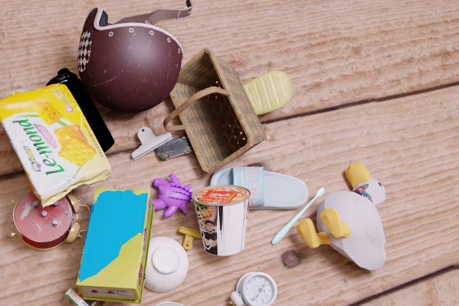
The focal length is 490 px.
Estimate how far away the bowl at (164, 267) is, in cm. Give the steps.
Opposite edges: (165, 236), (165, 292)
Real size across the line of sight ≈ 11.5 cm
Size in pixels = 292 - 236 = 56 px
Distance from the camera = focal length × real size / size in pixels = 490 × 11.5 / 56 = 100.6 cm
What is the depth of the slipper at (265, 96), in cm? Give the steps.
Opposite edges: (250, 101), (291, 81)
Real size across the line of sight ≈ 11.4 cm
Size in pixels = √((291 - 250)² + (101 - 81)²) = 46 px
Distance from the camera = focal length × real size / size in pixels = 490 × 11.4 / 46 = 121.4 cm
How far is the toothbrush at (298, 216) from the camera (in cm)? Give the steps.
Opposite edges: (324, 188), (271, 244)
Real size across the line of sight ≈ 17.8 cm
Size in pixels = √((324 - 271)² + (244 - 188)²) = 77 px
Distance from the camera = focal length × real size / size in pixels = 490 × 17.8 / 77 = 113.3 cm
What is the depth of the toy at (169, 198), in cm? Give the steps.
Opposite edges: (171, 173), (171, 215)
Real size across the line of sight ≈ 9.3 cm
Size in pixels = 215 - 173 = 42 px
Distance from the camera = focal length × real size / size in pixels = 490 × 9.3 / 42 = 108.5 cm
